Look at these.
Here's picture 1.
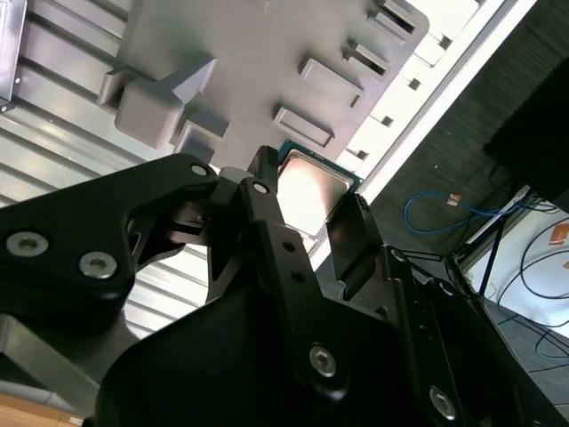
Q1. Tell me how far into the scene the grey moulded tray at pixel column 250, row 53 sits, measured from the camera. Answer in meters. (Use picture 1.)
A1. 0.298 metres

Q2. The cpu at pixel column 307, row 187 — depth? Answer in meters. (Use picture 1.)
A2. 0.148 metres

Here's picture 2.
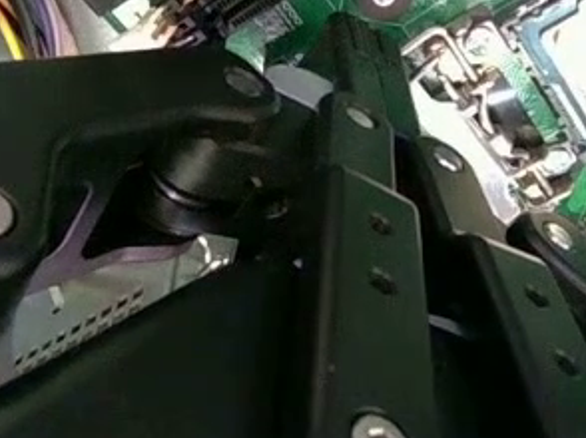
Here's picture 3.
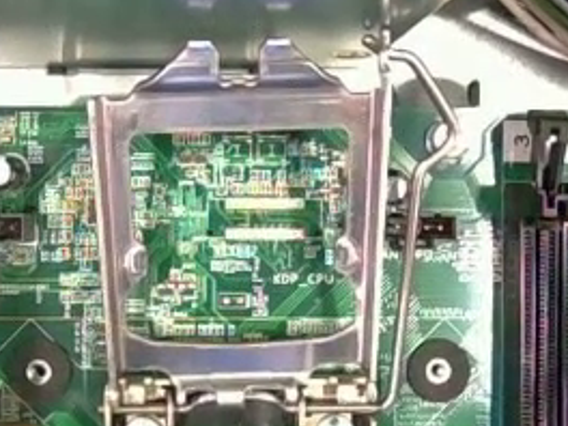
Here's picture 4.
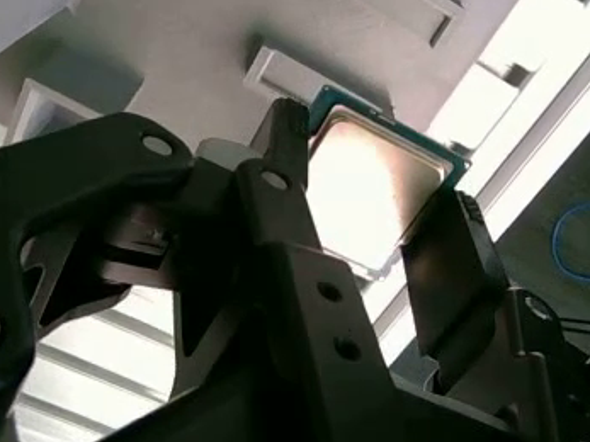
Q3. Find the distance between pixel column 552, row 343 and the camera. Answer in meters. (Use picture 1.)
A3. 1.781 metres

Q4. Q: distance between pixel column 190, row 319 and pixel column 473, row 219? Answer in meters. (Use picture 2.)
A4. 0.052 metres

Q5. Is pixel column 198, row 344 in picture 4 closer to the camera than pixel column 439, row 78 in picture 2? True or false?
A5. true

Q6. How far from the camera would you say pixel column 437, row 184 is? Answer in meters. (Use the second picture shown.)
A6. 0.118 metres

